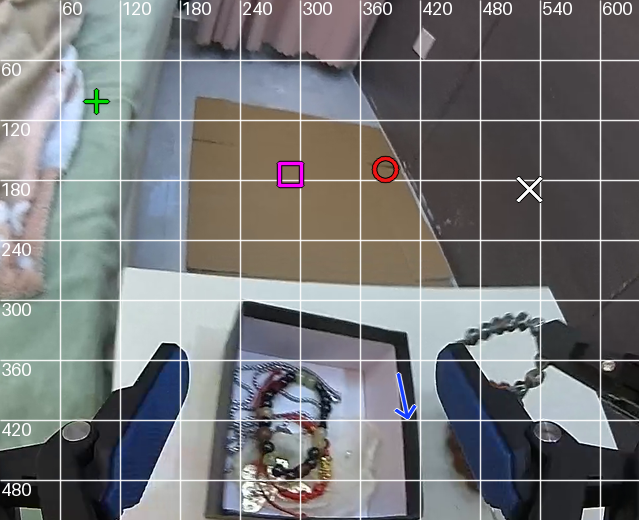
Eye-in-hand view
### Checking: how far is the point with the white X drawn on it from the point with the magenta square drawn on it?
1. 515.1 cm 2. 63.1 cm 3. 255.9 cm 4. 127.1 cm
2.

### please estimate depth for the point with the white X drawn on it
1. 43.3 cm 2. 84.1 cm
2.

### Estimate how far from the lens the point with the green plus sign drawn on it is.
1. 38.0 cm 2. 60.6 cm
1.

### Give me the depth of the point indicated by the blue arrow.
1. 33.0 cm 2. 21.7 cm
2.

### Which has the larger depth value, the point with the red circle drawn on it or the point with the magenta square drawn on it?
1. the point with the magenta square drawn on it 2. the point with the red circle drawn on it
2.

